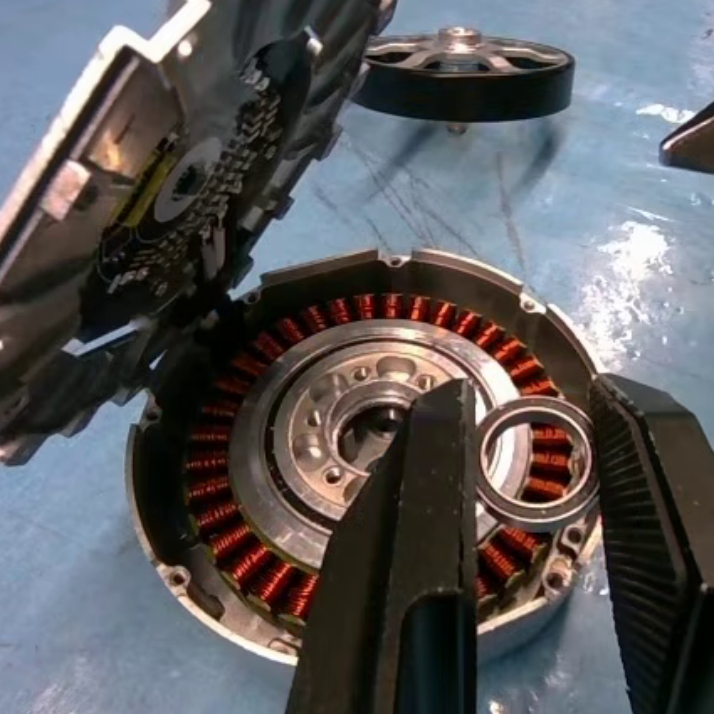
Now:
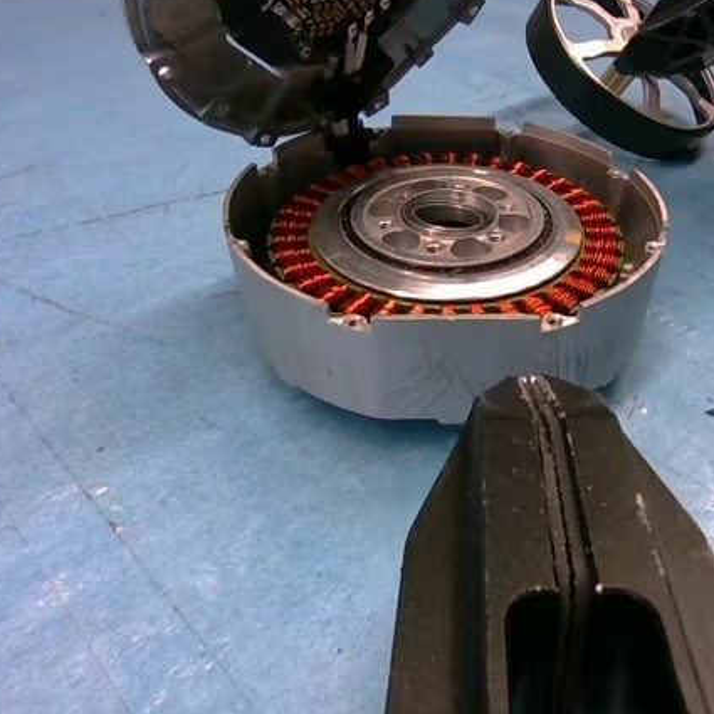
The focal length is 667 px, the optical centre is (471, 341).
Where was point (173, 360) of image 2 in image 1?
[117, 671]
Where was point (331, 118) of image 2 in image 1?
[199, 320]
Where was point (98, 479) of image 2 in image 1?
out of view
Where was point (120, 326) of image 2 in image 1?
[25, 643]
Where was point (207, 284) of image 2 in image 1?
[104, 534]
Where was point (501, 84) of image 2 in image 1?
hidden
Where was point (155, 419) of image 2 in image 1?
out of view
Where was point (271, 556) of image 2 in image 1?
out of view
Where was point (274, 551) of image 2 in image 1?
out of view
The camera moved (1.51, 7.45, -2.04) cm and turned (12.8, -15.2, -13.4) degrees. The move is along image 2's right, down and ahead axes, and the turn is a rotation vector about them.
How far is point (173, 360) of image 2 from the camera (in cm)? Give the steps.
Match in image 1: (117, 671)
Lens distortion: small
Without the rotation = (117, 671) rotated by (-12.8, 15.2, 13.4) degrees = (209, 749)
Parallax in y = 749 − 360 = 389 px
Pixels from centre = 749 − 341 = 408 px
Depth = (focal length × move down − pixels from centre × move ahead) / parallax = (667 × 7.45 − 408 × (-2.04)) / 389 = (4969.15 − (-832.32)) / 389 = 5801.47 / 389 = 14.9 cm
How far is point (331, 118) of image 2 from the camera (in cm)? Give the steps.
Match in image 1: (199, 320)
Lens distortion: small
Without the rotation = (199, 320) rotated by (-12.8, 15.2, 13.4) degrees = (381, 427)
Parallax in y = 427 − 118 = 309 px
Pixels from centre = 427 − 341 = 86 px
Depth = (focal length × move down − pixels from centre × move ahead) / parallax = (667 × 7.45 − 86 × (-2.04)) / 309 = (4969.15 − (-175.44)) / 309 = 5144.59 / 309 = 16.6 cm
